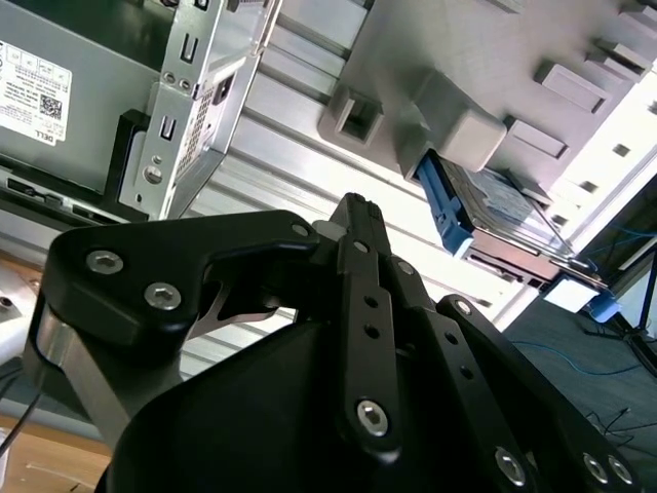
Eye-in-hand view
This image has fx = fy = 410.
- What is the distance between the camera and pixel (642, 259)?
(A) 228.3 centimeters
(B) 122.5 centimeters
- B
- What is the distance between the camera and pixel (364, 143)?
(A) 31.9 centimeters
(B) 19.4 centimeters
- A
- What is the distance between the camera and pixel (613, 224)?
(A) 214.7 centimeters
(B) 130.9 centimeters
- B
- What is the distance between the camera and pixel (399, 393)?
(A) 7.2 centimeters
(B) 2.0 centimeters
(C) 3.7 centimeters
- A
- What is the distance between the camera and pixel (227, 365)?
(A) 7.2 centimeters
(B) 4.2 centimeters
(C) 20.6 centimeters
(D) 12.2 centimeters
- A
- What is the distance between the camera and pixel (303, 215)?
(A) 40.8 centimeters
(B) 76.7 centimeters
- A
